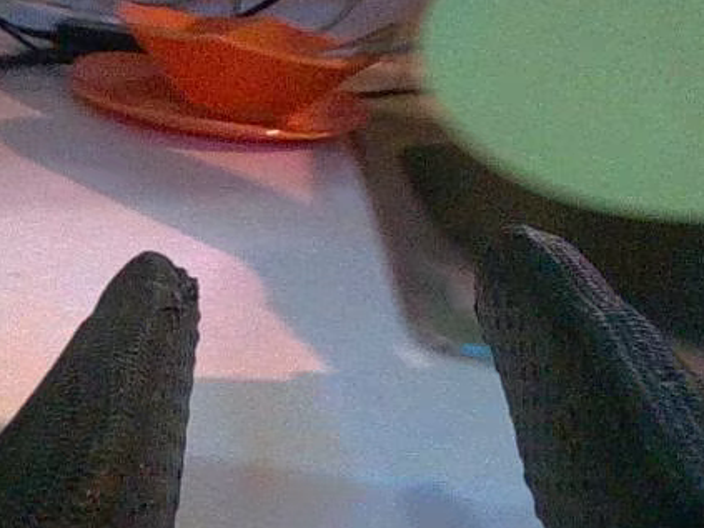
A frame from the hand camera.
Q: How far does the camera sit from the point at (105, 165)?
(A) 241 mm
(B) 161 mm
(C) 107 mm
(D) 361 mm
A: D
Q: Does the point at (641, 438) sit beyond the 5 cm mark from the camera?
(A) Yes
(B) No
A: A
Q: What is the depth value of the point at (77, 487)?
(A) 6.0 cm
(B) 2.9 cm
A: A
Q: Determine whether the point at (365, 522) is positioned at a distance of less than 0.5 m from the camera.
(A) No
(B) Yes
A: B
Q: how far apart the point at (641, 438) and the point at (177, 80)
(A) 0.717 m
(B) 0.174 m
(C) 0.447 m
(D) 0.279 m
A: C
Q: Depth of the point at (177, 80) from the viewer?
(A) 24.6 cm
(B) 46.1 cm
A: B
